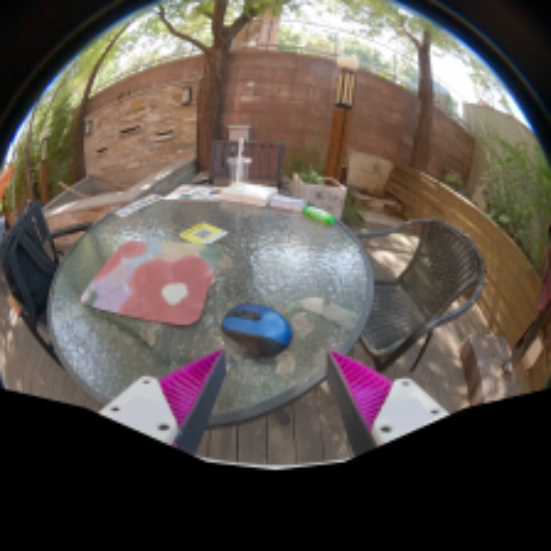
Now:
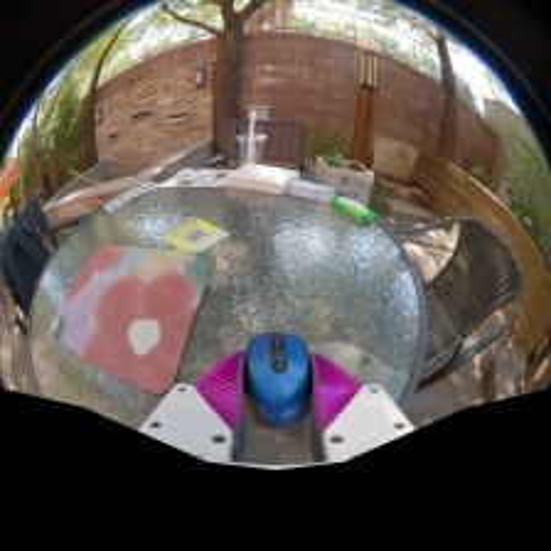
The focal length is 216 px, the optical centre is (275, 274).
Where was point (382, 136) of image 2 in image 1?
[357, 151]
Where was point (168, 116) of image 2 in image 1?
[154, 133]
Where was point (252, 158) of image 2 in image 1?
[239, 178]
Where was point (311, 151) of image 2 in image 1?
[288, 168]
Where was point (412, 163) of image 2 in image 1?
[385, 176]
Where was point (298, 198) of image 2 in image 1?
[277, 208]
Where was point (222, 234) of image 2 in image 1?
[223, 233]
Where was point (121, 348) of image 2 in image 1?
[157, 302]
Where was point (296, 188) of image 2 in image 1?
[275, 201]
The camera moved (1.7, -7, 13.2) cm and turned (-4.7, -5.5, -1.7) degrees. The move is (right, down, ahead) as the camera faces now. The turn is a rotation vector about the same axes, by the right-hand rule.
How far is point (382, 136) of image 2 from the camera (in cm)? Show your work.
In image 1: (357, 151)
Lens distortion: too large to triangulate
Depth: about 249.3 cm
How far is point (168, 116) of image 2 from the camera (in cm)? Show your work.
In image 1: (154, 133)
Lens distortion: too large to triangulate
Depth: about 227.6 cm
